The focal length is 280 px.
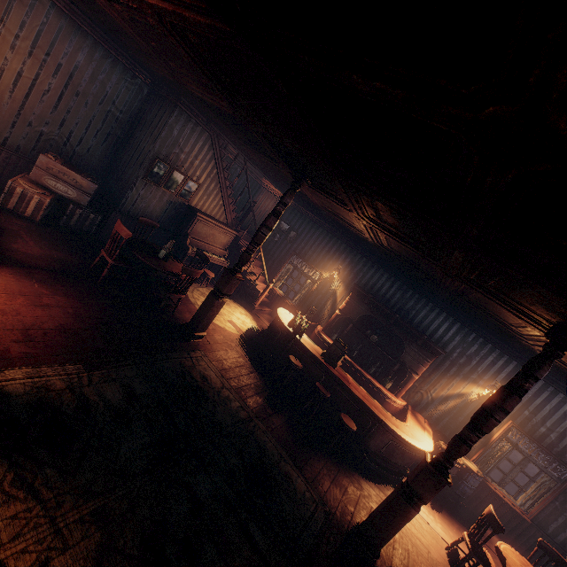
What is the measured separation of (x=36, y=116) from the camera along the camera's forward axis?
19.5 feet

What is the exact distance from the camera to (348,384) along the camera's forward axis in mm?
6465

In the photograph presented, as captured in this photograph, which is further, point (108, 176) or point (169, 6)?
point (108, 176)

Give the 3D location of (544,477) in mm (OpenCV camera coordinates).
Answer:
(6342, 4705, 6891)

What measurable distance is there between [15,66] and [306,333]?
9331 mm

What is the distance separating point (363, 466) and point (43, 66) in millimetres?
10319

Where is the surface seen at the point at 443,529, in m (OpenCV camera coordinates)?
(3.27, 5.02, 5.79)

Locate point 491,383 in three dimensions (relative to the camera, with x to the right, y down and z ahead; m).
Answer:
(5.58, 2.68, 7.61)

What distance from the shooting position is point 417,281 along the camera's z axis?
7820mm

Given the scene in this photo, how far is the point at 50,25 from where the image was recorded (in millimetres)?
5340

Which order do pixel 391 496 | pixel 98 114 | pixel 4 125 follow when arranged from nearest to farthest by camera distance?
pixel 391 496, pixel 4 125, pixel 98 114

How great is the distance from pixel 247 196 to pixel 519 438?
11.5 m

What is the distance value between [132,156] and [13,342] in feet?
17.5

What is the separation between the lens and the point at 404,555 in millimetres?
4477

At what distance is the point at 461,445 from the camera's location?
3660mm

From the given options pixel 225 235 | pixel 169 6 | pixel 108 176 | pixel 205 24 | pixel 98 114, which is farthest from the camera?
pixel 225 235

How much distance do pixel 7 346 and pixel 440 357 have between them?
928cm

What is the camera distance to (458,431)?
306 inches

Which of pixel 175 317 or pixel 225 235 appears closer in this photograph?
pixel 175 317

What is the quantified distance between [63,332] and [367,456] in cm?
608

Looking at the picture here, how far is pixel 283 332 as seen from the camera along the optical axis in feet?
24.3

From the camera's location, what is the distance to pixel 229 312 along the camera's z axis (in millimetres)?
8359

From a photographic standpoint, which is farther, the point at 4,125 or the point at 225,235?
the point at 225,235
